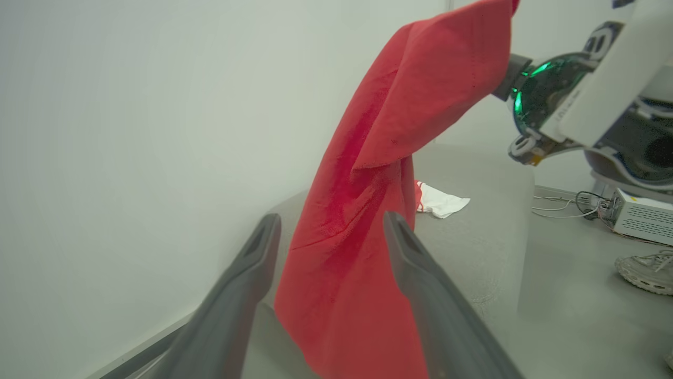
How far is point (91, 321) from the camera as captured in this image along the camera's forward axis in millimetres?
514

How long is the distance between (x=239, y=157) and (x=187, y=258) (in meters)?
0.298

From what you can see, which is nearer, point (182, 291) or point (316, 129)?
point (182, 291)

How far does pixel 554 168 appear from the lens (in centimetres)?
129.9

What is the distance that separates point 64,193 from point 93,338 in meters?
0.334

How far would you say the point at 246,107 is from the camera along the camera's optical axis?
664 mm

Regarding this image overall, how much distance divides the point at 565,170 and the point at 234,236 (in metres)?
1.588

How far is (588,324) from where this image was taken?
66.7 centimetres

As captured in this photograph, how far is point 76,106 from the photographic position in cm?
40.7

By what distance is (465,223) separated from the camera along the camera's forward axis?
19.94 inches

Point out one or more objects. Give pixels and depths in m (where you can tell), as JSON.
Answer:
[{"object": "white box", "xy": [644, 215]}, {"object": "shoe", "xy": [647, 270]}, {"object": "small white cloth", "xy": [442, 202], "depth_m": 0.564}]

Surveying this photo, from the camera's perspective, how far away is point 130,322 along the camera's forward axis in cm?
58.3

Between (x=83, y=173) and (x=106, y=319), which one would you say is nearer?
(x=83, y=173)

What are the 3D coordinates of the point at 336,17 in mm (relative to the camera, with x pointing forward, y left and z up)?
(786, 4, 574)

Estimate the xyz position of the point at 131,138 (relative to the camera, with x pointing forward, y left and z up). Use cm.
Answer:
(48.6, 40.4, 12.2)

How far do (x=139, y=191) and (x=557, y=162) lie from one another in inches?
68.09

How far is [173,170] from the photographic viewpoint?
567mm

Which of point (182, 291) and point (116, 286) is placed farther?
point (182, 291)
